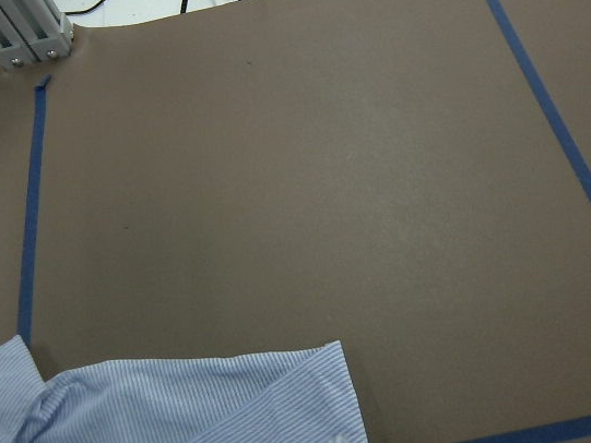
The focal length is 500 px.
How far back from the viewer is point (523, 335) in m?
0.305

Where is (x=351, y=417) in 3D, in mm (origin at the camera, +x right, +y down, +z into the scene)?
(32, 113, 291)

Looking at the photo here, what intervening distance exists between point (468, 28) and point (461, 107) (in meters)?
0.084

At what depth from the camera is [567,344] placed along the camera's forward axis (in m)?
0.300

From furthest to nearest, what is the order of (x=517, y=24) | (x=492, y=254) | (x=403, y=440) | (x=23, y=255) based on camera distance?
(x=517, y=24), (x=23, y=255), (x=492, y=254), (x=403, y=440)

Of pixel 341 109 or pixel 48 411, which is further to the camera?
pixel 341 109

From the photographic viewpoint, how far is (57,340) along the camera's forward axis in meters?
0.334

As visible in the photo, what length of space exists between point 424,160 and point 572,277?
0.123 metres

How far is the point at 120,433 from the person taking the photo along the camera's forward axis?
0.298 m

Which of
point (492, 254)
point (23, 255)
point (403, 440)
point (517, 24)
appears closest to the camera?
point (403, 440)

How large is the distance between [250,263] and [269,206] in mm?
45

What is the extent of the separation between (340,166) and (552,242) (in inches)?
5.92

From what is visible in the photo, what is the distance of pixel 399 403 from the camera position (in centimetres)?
29.5

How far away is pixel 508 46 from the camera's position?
0.409m

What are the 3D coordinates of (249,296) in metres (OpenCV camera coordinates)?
(-0.030, 0.050, 0.335)

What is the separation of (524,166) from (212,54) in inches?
10.66

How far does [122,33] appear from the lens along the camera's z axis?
18.21 inches

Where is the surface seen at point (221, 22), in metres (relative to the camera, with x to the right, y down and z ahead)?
(-0.068, -0.181, 0.458)

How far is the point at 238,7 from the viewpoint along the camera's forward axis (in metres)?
0.465

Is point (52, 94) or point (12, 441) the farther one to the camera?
point (52, 94)

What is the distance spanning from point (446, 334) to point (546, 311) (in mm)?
63

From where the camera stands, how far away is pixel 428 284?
326mm

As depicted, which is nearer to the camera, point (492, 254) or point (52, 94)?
point (492, 254)
